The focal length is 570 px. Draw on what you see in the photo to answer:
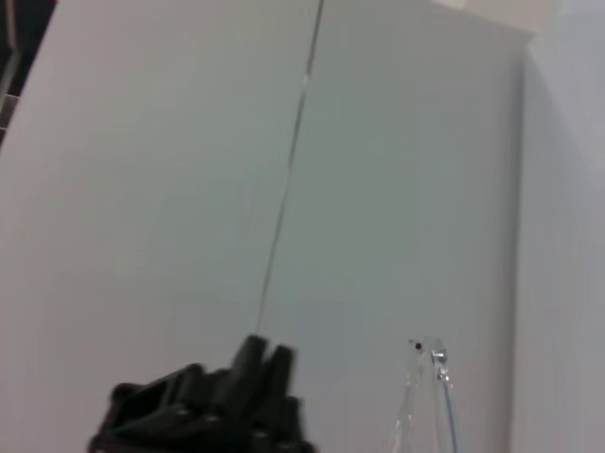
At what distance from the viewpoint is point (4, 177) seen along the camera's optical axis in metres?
0.73

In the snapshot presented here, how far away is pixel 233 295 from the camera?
777 millimetres

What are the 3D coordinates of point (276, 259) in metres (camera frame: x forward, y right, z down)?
(0.800, -0.046, 0.044)

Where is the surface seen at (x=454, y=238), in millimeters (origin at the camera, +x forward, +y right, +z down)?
(883, 223, 16)

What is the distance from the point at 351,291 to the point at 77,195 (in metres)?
0.39

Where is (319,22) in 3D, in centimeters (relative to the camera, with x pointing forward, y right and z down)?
(90.2, 1.7, -32.3)

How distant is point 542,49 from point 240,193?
0.56 m

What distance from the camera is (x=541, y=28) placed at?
39.56 inches

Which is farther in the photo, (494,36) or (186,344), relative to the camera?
(494,36)

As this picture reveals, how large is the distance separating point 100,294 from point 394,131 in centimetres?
49.5

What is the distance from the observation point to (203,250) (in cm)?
78.0

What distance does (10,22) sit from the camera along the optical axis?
219.8cm

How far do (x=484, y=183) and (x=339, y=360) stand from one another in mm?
374

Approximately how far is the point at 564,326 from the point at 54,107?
72.9cm

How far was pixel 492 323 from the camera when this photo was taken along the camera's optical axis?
86.5 cm

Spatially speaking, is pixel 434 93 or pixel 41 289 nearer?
pixel 41 289

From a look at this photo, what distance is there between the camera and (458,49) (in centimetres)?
97.1

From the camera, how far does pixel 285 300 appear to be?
2.600 feet

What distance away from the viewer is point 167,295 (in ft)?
2.48

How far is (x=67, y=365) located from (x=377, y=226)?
0.46 metres
